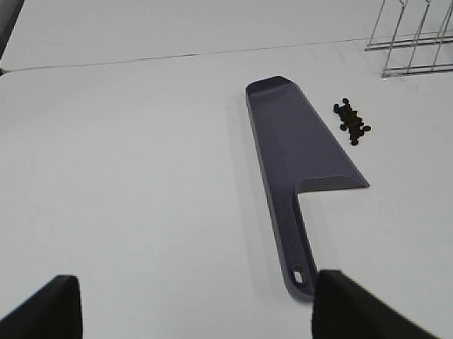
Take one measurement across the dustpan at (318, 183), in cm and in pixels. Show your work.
Physical size ≈ 11.2 cm
Edges: (265, 195), (362, 174)
Apparent size = √((362 − 265)² + (195 − 174)²) = 99 px
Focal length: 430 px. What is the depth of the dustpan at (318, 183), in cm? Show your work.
Distance from the camera = focal length × physical size / apparent size = 430 × 11.2 / 99 = 48.6 cm
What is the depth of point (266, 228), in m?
0.439
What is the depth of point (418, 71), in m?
0.601
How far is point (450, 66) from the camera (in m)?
0.606
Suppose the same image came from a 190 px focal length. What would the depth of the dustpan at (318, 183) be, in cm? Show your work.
Distance from the camera = focal length × physical size / apparent size = 190 × 11.2 / 99 = 21.5 cm
